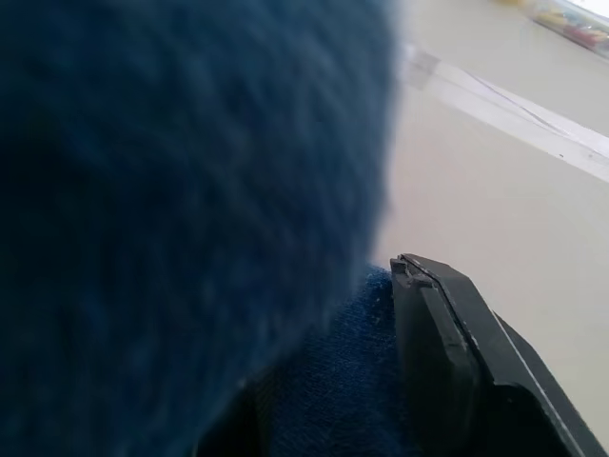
Measured from the camera, the closer of the spot at pixel (x=509, y=332) and the spot at pixel (x=396, y=362) is the spot at pixel (x=509, y=332).
Along the camera's viewing axis, the spot at pixel (x=402, y=398) is 8.5 centimetres out.
The distance of the spot at pixel (x=324, y=426) from the spot at pixel (x=396, y=362) is about 2.4 centimetres.
From where the picture was taken, the spot at pixel (x=324, y=426) is about 7.4 centimetres away.
